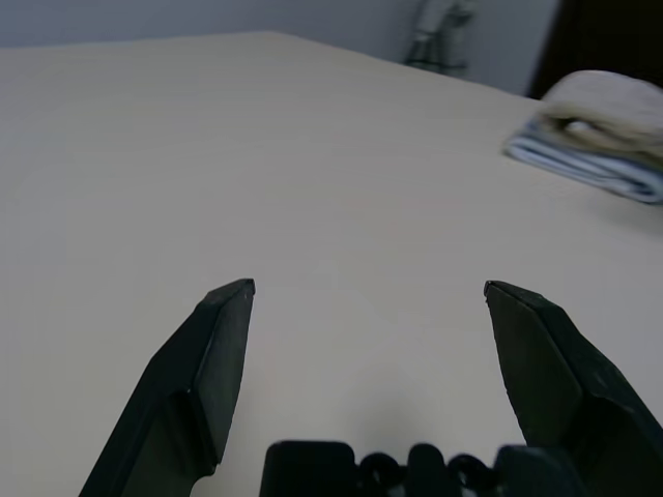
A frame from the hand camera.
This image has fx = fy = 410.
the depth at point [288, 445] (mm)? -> 64 millimeters.
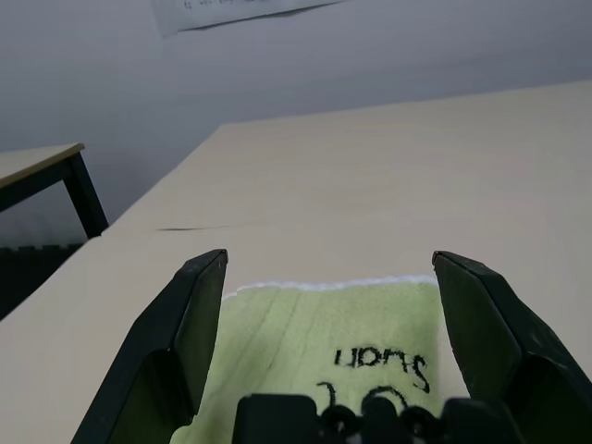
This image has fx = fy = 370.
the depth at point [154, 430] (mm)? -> 72 millimeters.
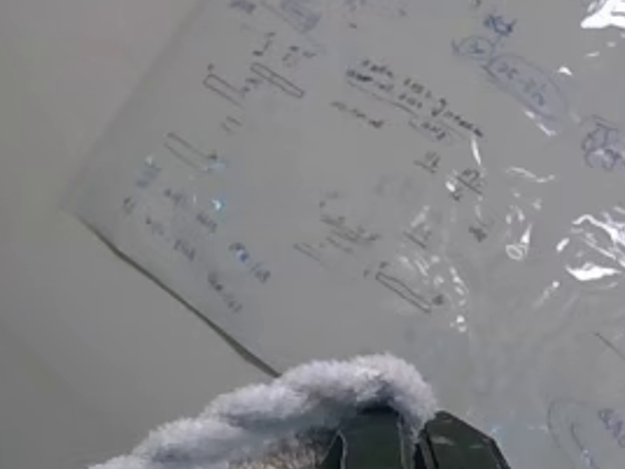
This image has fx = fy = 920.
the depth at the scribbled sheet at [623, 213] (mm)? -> 1124 millimeters.
